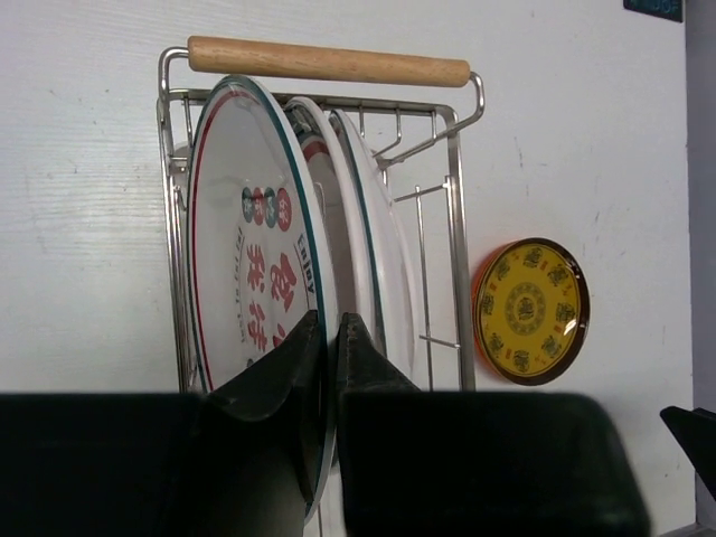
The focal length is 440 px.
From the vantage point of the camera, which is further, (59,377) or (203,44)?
(59,377)

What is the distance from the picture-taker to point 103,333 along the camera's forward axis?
336 mm

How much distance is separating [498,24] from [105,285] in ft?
1.507

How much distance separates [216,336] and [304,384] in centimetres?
15.5

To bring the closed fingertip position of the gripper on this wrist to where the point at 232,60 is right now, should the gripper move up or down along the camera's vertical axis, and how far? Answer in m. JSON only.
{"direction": "up", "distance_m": 0.110}

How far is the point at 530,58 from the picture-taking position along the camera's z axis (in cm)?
47.8

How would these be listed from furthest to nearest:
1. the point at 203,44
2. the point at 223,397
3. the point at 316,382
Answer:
the point at 203,44 > the point at 316,382 > the point at 223,397

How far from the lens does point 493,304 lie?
442 millimetres

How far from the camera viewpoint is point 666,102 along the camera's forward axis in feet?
1.823

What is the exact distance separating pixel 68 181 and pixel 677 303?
2.265ft

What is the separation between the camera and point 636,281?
0.539 metres

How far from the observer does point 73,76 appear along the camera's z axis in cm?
32.6

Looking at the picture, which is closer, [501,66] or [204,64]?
[204,64]

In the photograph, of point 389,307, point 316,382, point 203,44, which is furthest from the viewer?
point 203,44

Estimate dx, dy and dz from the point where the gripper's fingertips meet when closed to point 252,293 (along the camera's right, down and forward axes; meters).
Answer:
(-0.042, -0.007, 0.064)

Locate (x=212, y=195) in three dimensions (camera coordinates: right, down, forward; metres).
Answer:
(-0.069, -0.039, 0.220)

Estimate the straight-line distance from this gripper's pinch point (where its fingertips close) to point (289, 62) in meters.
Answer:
0.127

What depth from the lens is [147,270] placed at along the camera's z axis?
346 millimetres

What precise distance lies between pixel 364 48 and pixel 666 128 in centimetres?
41.9

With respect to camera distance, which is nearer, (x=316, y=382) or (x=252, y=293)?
(x=316, y=382)

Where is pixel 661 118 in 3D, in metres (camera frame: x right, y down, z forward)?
(0.397, -0.197, 0.552)

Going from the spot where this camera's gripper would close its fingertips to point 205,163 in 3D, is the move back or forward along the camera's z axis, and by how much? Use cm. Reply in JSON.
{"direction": "forward", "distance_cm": 6.7}

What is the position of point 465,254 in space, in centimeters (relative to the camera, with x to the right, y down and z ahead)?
(7.4, -1.2, 27.9)

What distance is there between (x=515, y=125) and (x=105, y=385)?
0.461 meters

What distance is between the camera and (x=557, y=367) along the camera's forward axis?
0.466 m

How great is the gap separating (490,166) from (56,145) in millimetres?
391

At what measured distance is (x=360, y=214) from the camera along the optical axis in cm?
15.5
